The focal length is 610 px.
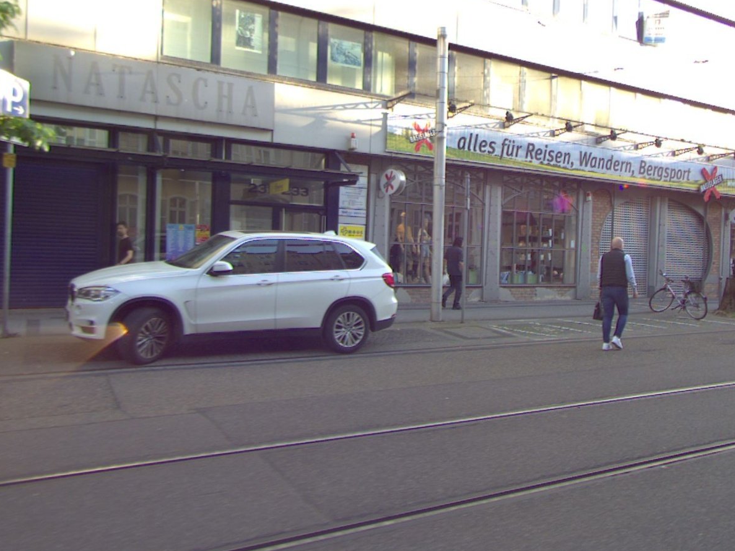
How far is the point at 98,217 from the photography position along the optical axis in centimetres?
1250

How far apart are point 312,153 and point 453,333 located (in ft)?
22.1

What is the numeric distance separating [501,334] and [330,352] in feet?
11.8

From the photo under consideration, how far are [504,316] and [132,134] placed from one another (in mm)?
8751

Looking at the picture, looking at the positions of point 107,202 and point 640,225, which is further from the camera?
point 640,225

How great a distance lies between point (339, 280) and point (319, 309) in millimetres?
517

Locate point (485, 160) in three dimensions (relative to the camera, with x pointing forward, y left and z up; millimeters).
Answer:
(16584, -3235, 3048)

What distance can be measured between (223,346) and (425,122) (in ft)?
29.2

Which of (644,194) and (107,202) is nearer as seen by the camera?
(107,202)

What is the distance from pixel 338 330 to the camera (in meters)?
9.26

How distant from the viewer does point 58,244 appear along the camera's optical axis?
483 inches

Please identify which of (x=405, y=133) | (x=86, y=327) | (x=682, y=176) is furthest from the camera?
(x=682, y=176)

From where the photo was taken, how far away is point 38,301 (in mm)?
12129

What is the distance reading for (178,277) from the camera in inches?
319

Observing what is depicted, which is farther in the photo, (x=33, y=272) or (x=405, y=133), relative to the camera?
(x=405, y=133)

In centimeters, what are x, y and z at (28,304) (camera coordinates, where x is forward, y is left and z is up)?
(1189, 654, -52)

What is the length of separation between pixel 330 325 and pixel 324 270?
0.82 m

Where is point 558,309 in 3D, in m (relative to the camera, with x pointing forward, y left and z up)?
(14.80, -4.64, -0.80)

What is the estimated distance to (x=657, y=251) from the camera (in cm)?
2107

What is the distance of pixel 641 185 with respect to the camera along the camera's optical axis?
20570 millimetres

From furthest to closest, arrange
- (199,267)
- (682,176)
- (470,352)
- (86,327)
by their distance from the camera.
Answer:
(682,176) > (470,352) > (199,267) > (86,327)

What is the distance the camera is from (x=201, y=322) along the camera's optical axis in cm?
826

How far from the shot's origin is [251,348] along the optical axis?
29.0ft
